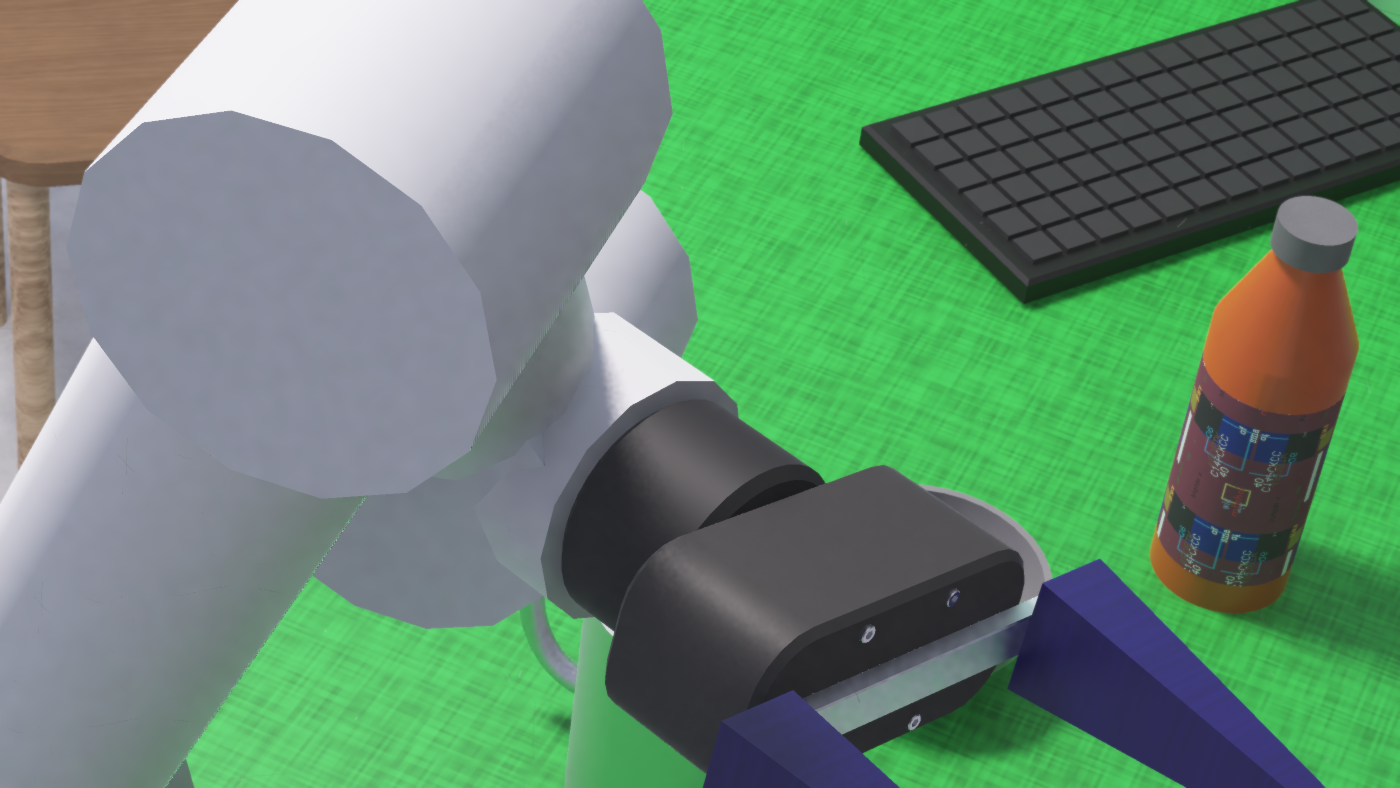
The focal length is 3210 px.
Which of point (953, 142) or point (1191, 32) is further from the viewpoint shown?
point (1191, 32)

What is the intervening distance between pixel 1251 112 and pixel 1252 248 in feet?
0.284

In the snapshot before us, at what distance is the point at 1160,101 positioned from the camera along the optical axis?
5.001 feet

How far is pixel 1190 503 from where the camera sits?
4.122 ft

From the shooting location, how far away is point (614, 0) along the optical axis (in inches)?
27.97

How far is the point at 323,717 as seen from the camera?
1183 mm

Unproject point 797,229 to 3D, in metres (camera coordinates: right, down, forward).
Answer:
(0.044, -0.074, 1.442)

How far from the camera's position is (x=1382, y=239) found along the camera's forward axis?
1.483m

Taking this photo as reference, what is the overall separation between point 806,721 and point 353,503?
119 mm

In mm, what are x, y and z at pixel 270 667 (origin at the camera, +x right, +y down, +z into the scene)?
(-161, 102, 1200)

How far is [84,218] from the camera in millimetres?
670

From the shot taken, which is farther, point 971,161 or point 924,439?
point 971,161

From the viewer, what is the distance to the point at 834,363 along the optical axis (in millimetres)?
1372

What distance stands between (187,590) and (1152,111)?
0.847 meters

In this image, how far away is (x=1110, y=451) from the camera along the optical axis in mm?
1347

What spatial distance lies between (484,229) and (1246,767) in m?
0.274

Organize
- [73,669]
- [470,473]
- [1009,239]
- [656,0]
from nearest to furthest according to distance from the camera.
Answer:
[73,669] < [470,473] < [1009,239] < [656,0]
